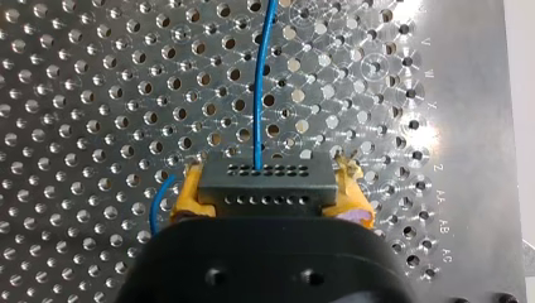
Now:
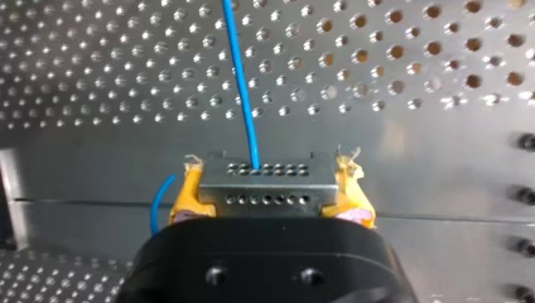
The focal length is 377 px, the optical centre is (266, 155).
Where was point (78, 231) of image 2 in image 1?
out of view
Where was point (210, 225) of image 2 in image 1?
on the gripper
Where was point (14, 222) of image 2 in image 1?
out of view
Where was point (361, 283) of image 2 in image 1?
on the gripper
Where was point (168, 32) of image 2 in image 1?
out of view
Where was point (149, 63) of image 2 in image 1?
out of view
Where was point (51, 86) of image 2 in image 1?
out of view
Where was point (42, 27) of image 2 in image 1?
out of view
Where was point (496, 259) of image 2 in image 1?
out of view
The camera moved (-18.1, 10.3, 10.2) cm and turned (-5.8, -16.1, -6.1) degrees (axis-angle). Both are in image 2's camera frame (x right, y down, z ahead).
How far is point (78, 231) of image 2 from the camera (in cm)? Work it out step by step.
In image 1: out of view, so can't triangulate
Estimated depth ~ 33.9 cm
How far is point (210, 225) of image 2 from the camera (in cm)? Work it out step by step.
In image 1: it moves with the camera, so can't triangulate
Estimated depth ~ 8.5 cm
